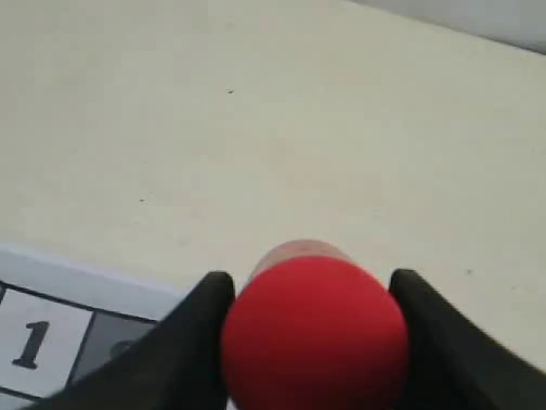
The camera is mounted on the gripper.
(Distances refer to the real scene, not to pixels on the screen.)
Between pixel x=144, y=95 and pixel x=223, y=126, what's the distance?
approx. 5.0 cm
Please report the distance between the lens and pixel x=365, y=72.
approx. 33.6 cm
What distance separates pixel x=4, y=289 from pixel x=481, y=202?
approx. 26.8 cm
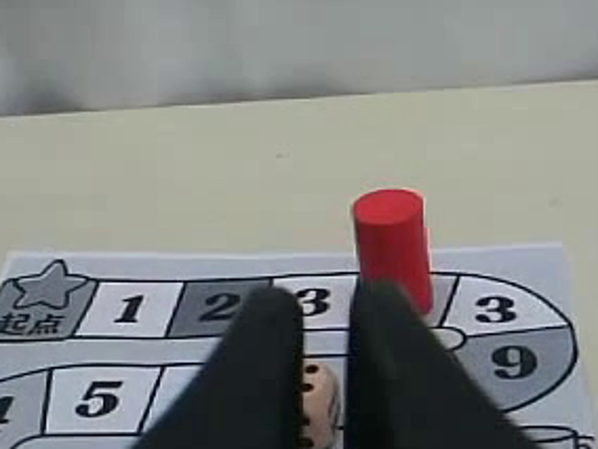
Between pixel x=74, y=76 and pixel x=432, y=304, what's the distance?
approx. 37.3 cm
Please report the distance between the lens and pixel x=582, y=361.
approx. 45.5 cm
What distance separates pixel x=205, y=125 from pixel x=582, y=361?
approx. 34.3 cm
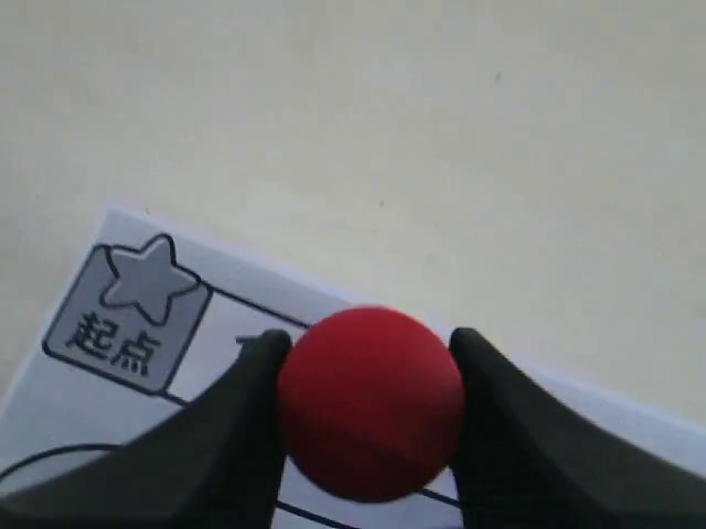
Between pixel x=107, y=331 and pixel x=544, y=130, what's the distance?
approx. 20.7 cm
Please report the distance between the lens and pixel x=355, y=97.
approx. 25.3 cm
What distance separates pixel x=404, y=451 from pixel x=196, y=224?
approx. 16.2 cm
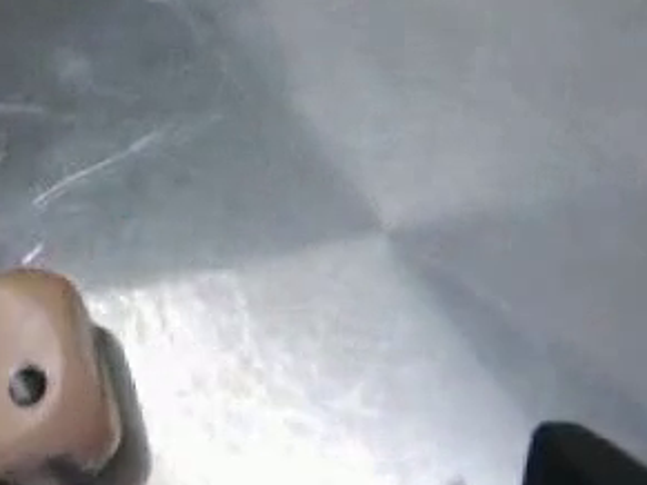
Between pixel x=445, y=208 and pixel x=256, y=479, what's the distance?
approx. 5.7 cm
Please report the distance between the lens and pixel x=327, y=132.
approx. 19.7 cm
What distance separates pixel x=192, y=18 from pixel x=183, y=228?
approx. 4.3 cm
